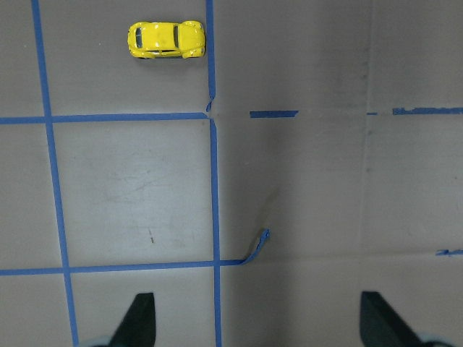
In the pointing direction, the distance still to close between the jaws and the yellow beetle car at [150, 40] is 31 cm.
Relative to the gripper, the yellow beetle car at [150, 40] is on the left.
